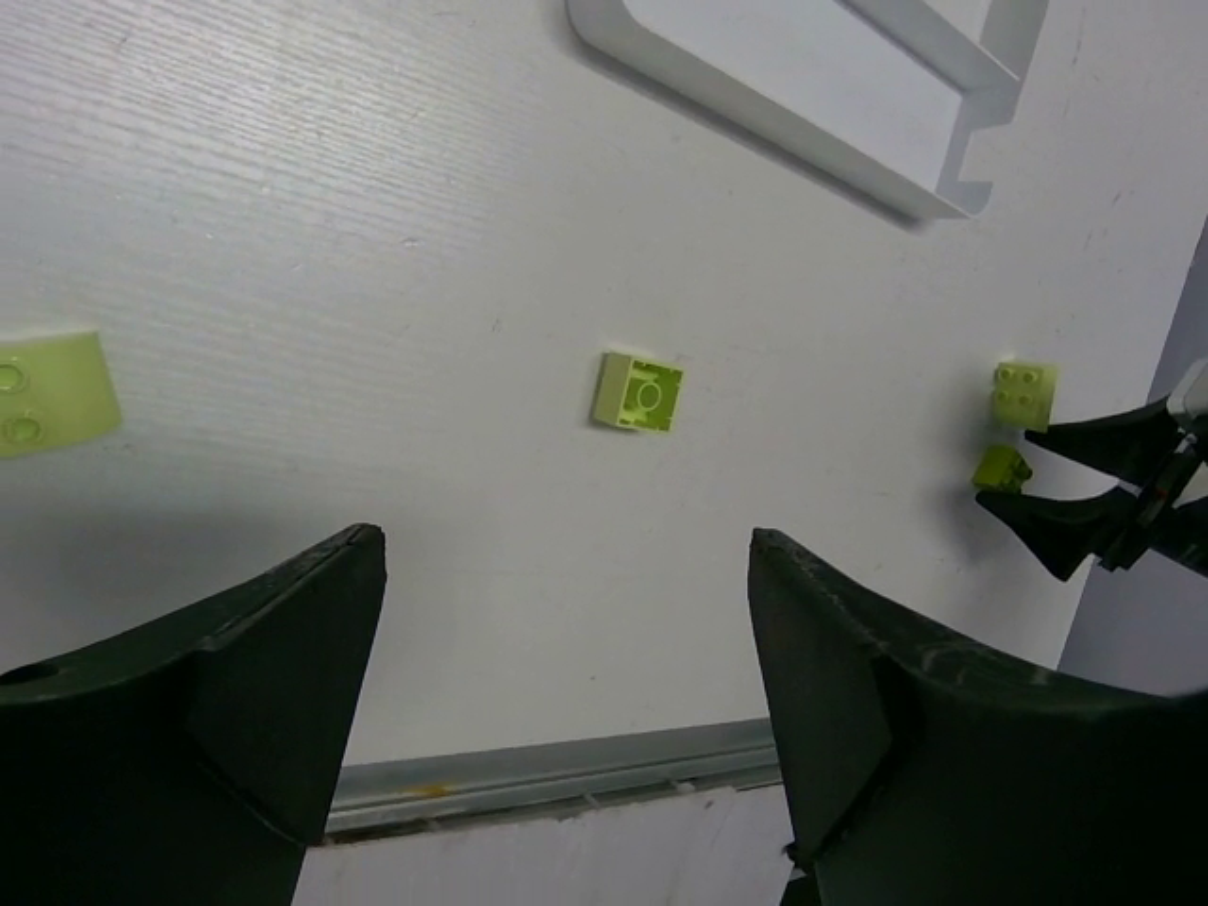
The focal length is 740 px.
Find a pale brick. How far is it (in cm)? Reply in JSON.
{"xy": [48, 393], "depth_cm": 22.0}
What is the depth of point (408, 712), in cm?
33.5
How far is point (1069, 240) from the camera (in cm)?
53.2
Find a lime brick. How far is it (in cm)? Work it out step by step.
Position in the image: (640, 393)
Endpoints: (595, 385), (676, 402)
Span in pixels = √((676 − 595)² + (402 − 385)²) = 83 px
Actual span ≈ 3.9 cm
Distance = focal length × actual span ÷ span in pixels = 740 × 3.9 ÷ 83 = 34.8 cm
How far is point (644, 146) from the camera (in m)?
0.33
